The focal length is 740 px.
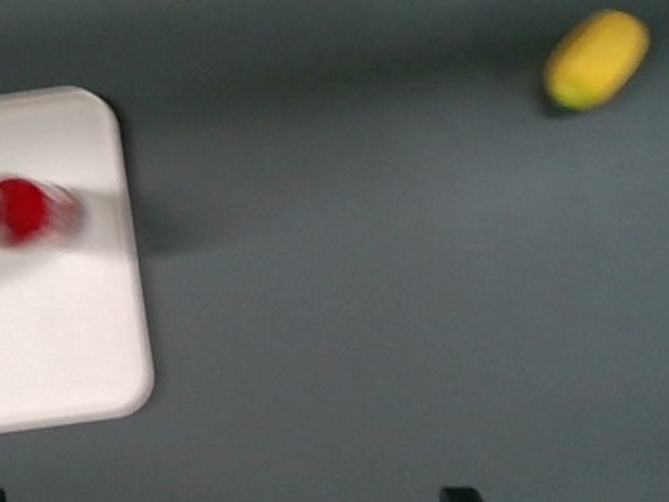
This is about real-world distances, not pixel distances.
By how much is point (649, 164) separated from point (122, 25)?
44.5 cm

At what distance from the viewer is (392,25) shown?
602mm

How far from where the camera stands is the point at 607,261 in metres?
0.625

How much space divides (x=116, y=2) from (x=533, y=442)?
494mm

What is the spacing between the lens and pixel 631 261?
0.627 meters

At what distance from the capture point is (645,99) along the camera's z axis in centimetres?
62.6

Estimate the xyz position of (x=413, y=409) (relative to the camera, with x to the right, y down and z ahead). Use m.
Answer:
(0.063, 0.130, 0.608)

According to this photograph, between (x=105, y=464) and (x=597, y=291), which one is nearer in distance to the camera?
(x=105, y=464)

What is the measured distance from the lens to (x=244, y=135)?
59.0 centimetres

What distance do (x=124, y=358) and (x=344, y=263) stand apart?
195mm

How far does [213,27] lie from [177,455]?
34.9 centimetres

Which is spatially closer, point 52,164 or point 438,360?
point 52,164

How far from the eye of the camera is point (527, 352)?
619mm

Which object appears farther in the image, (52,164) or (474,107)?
(474,107)

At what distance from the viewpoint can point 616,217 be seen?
2.051 ft

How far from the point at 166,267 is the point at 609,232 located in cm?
36.4

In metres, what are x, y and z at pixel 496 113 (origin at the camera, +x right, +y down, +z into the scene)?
(0.131, -0.112, 0.613)

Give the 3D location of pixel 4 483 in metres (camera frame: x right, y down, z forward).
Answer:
(-0.269, 0.190, 0.571)

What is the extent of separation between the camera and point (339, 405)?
60.1 cm

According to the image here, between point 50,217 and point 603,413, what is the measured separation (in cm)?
46.6

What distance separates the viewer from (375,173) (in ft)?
1.977
